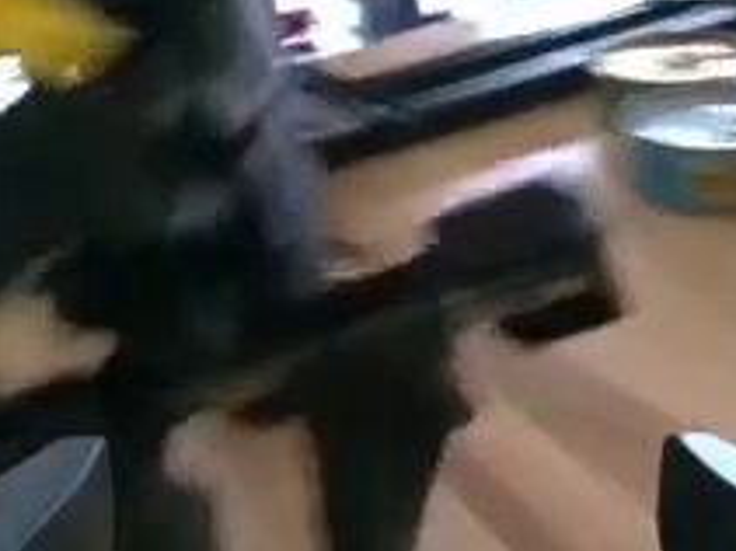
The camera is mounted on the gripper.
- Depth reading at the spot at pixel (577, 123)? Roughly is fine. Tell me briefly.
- About 26 inches.
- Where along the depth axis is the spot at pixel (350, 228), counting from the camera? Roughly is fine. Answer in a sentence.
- The depth is 23 inches.
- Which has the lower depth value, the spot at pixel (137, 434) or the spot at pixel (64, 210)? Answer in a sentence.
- The spot at pixel (64, 210) is closer.
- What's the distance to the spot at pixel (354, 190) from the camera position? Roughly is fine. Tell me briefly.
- Somewhere near 24 inches.
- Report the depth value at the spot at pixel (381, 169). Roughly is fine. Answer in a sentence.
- It's roughly 25 inches from the lens.
